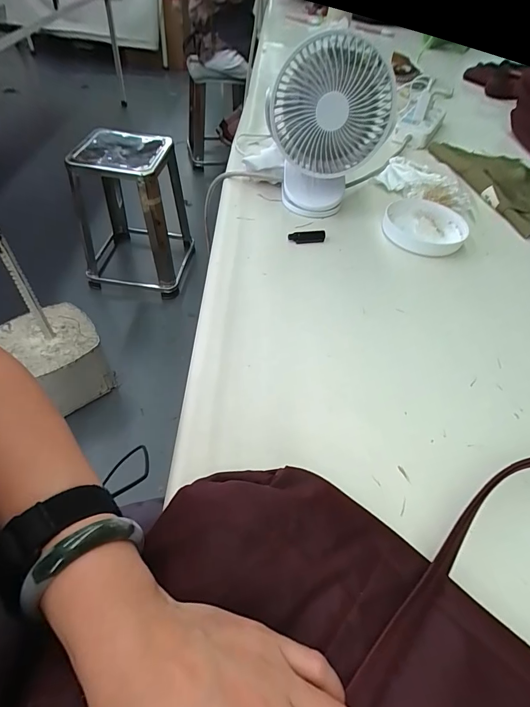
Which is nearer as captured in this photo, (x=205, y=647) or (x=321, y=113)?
(x=205, y=647)

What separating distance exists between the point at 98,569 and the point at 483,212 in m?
0.644

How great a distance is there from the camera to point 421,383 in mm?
354

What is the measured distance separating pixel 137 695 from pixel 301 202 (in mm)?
526

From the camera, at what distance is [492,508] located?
0.915ft

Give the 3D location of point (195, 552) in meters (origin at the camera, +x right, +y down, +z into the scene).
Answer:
(-0.042, 0.120, 0.221)

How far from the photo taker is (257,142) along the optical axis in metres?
0.672

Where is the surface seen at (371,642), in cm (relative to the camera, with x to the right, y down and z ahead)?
(6.1, 16.6, 21.0)

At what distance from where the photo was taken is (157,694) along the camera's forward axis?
0.156m

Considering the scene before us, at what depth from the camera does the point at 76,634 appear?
173 mm

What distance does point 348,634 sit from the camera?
0.694ft

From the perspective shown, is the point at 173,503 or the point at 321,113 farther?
the point at 321,113

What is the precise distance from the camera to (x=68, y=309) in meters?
1.065

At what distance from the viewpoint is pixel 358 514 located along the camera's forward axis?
0.245 metres

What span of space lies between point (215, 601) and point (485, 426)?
0.876ft

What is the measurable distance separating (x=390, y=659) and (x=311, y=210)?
0.486 metres

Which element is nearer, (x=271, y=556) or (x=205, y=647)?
(x=205, y=647)

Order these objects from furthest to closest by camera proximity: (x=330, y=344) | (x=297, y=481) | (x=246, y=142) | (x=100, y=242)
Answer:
(x=100, y=242) > (x=246, y=142) > (x=330, y=344) > (x=297, y=481)

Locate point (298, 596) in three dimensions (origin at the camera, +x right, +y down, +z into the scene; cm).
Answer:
(2.0, 14.4, 21.7)

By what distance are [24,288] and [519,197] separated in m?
1.024

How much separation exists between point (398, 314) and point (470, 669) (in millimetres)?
305

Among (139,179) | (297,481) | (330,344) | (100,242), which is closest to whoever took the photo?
(297,481)

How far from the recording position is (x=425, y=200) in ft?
1.799
